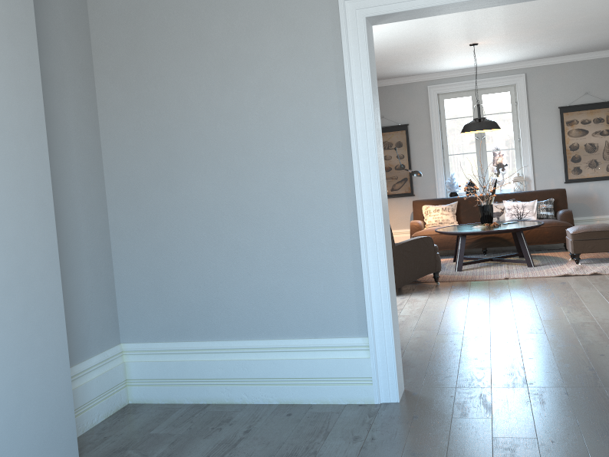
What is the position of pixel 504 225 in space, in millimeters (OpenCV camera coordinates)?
(2466, -45, 8468)

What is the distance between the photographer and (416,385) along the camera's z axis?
3.98 m

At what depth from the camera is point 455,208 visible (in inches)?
390

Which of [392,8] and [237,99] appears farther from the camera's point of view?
[237,99]

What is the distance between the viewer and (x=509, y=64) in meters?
10.2

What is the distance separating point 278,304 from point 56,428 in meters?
1.33

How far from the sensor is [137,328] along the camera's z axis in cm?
410

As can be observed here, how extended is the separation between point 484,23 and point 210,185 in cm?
452

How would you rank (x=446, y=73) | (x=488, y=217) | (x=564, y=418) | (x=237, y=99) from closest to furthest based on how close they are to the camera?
(x=564, y=418)
(x=237, y=99)
(x=488, y=217)
(x=446, y=73)

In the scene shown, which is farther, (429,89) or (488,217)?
(429,89)

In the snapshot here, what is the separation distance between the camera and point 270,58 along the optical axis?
12.3 ft

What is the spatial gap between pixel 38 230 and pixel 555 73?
8.91 m

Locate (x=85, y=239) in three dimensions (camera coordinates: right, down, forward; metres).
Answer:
(-1.24, 0.06, 3.84)

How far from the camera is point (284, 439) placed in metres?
3.31

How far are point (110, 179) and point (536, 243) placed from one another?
21.6ft

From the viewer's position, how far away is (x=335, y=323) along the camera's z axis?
3.78 metres

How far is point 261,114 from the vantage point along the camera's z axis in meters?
3.78

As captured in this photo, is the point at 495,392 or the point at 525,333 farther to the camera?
the point at 525,333

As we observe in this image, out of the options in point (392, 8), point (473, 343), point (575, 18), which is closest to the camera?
point (392, 8)

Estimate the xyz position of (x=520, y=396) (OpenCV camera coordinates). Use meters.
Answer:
(1.13, 0.88, 3.63)

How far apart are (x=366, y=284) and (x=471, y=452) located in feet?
3.37

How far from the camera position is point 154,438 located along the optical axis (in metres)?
3.47

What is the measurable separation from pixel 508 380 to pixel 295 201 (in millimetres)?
1582
